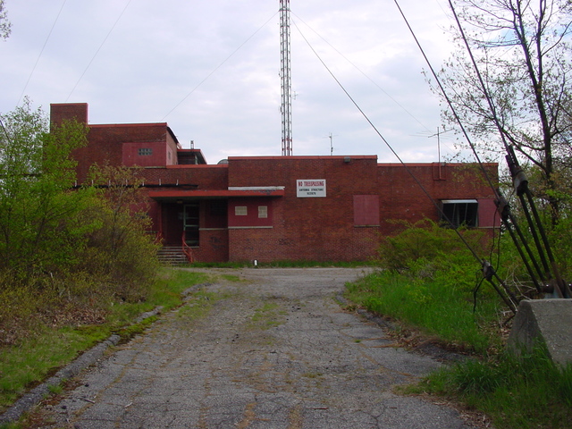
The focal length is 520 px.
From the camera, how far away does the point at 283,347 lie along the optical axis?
7848 mm

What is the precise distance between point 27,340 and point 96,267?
15.5 ft

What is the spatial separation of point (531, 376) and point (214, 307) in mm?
8993

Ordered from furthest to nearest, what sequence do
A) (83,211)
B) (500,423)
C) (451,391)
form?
(83,211)
(451,391)
(500,423)

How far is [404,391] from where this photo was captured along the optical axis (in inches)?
211

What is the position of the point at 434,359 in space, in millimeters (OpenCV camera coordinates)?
(1935, 1889, 6730)

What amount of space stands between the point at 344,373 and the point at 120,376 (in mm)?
2654

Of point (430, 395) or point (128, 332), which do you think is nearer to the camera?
point (430, 395)

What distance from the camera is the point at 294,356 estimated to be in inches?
284

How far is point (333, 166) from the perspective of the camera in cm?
3394

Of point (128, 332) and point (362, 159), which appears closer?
point (128, 332)

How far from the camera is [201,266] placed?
31.2 metres

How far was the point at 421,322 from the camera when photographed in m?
8.39

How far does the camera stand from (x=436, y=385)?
17.2 feet

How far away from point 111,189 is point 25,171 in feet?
13.2

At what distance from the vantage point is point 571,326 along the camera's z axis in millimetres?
4711

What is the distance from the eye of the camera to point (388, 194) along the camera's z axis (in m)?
35.1

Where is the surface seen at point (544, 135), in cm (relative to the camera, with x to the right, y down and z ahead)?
(615, -188, 1230)

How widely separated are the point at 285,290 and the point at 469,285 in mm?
7561

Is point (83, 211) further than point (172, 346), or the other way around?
point (83, 211)

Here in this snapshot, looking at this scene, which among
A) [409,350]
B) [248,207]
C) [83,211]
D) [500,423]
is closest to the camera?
[500,423]

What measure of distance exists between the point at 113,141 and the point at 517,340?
3466cm

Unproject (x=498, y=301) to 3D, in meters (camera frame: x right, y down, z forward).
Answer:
(3.49, 1.43, 8.51)
